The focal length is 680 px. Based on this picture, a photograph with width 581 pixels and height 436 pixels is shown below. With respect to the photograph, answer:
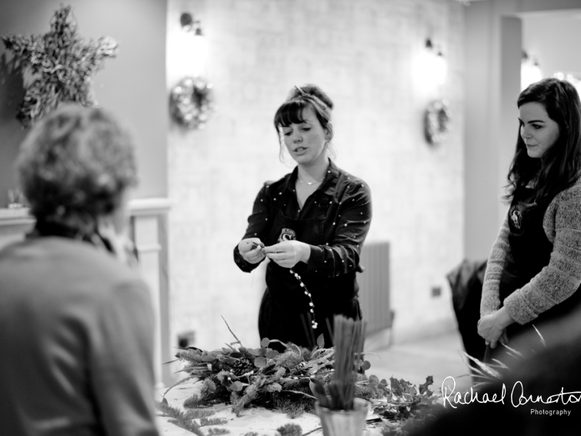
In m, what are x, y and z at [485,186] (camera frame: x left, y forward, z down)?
(-1.91, 6.61, -0.30)

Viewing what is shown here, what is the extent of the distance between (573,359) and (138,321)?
0.71 meters

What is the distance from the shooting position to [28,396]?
101 centimetres

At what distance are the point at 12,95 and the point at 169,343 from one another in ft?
5.87

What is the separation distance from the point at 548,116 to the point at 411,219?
4.19m

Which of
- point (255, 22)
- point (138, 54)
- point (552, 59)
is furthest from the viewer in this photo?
point (552, 59)

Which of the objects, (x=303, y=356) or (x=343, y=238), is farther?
(x=343, y=238)

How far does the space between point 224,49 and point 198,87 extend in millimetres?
447

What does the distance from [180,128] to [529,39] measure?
4.32 meters

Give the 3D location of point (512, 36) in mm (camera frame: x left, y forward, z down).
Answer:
(-2111, 6450, -1726)

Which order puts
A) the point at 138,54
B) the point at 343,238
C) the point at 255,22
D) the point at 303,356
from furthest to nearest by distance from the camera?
1. the point at 255,22
2. the point at 138,54
3. the point at 343,238
4. the point at 303,356

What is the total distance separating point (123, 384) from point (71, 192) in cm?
30

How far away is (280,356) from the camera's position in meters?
1.87

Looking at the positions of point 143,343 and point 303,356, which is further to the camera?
point 303,356

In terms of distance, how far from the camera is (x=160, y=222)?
4290 mm

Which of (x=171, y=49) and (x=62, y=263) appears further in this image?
(x=171, y=49)

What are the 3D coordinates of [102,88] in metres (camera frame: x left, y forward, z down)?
(1.10, 3.95, -0.75)

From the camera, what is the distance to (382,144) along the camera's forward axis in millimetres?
6007

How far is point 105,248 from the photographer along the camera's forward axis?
3.58ft

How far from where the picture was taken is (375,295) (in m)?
5.89

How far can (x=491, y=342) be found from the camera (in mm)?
2274

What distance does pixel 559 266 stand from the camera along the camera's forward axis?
208cm

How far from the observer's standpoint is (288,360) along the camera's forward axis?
6.07 feet
